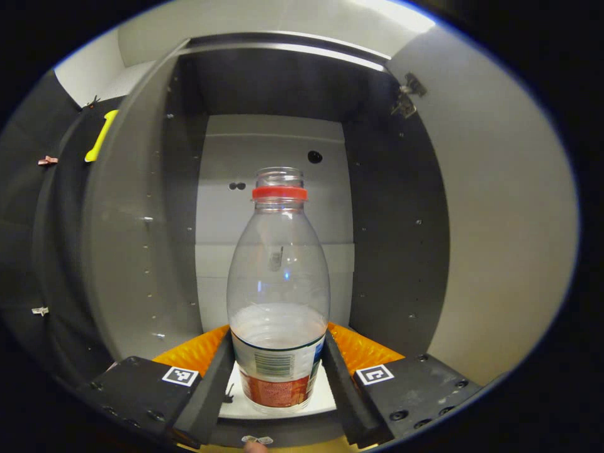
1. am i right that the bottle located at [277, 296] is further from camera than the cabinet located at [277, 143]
No
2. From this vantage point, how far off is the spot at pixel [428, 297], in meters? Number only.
0.221
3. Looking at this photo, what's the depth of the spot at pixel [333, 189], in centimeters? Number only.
46.2
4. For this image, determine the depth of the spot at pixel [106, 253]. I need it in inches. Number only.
4.0
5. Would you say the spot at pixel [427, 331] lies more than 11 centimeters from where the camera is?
Yes
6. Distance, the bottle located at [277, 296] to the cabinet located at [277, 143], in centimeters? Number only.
43.7
